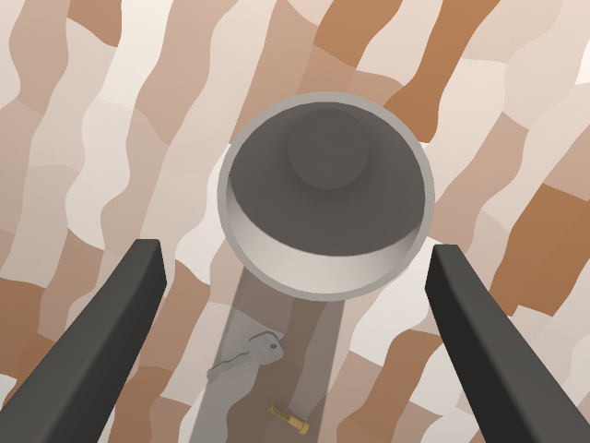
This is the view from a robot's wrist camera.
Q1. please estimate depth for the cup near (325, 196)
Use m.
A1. 0.245 m

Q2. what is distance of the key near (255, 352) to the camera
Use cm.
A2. 29.2 cm

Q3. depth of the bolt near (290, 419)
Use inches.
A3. 11.9 in

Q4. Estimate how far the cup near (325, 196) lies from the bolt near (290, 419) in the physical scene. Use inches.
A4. 6.0 in

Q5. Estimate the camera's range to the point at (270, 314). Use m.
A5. 0.286 m

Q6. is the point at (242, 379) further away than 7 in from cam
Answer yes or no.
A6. yes

